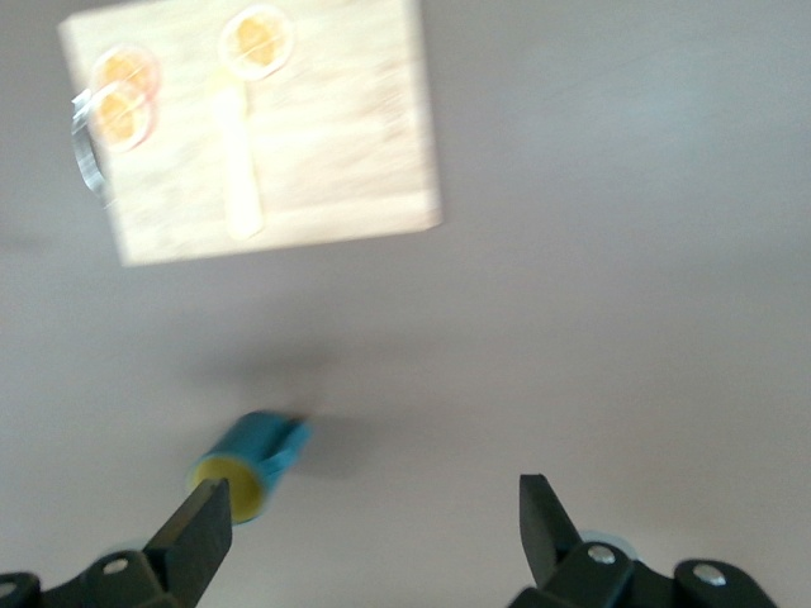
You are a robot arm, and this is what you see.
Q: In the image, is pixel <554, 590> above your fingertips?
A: no
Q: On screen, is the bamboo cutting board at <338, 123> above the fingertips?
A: yes
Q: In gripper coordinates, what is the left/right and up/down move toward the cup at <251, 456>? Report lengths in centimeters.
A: left 13.9 and down 12.2
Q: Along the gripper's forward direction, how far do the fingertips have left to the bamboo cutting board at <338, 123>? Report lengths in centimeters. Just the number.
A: 31.5
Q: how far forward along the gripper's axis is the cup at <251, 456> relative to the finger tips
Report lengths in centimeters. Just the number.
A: 30.1
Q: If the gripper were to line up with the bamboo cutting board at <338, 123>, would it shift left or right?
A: left
